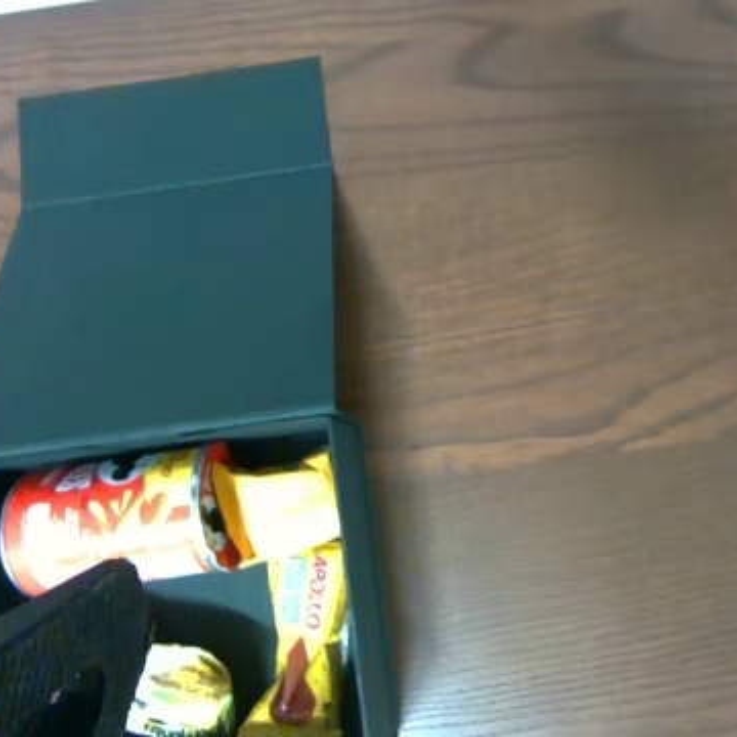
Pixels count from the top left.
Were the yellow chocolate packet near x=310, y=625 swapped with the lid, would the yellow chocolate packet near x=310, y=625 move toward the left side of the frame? Yes.
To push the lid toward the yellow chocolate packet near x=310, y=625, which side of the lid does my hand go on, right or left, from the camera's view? Left.
